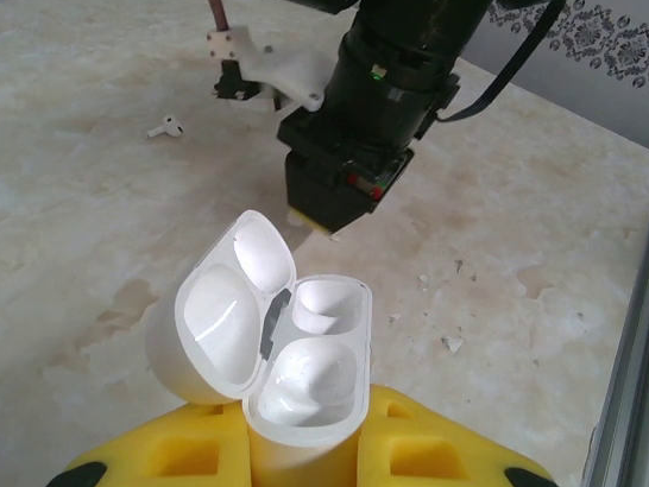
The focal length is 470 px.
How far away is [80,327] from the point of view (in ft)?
0.89

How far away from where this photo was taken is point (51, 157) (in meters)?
0.36

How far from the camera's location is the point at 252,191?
0.39 meters

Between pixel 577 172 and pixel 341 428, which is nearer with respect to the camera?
pixel 341 428

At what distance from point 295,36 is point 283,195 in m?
0.32

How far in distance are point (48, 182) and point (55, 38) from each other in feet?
0.77

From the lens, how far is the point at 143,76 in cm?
46.7

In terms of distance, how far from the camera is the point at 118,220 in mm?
332

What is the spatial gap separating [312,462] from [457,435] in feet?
0.07

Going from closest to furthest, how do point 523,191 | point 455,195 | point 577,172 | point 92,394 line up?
1. point 92,394
2. point 455,195
3. point 523,191
4. point 577,172

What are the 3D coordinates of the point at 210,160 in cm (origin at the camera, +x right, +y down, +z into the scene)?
(-9.9, -7.2, 40.1)

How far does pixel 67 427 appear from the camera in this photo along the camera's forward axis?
23.2 centimetres

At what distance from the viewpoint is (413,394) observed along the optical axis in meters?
0.29

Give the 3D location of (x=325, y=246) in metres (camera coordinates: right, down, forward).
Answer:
(0.000, 0.002, 0.362)

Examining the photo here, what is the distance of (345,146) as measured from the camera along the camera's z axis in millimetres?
255

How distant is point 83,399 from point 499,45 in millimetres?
720

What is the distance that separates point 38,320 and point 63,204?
0.326 feet

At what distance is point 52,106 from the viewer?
0.40 meters

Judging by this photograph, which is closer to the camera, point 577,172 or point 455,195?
point 455,195

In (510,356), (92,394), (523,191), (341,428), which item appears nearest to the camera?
(341,428)

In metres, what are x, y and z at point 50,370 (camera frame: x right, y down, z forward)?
(-0.152, 0.070, 0.250)

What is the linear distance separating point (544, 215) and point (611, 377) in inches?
6.67
